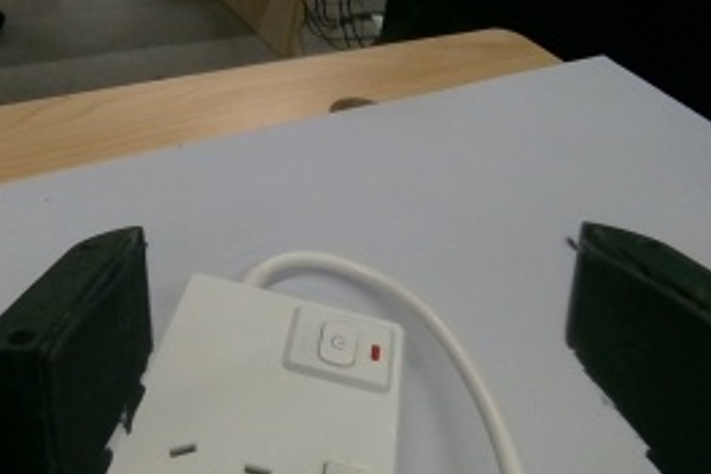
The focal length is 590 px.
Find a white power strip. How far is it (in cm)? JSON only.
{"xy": [254, 467], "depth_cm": 17.5}
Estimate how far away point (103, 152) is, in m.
0.336
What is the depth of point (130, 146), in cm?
34.4
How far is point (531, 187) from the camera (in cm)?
34.7
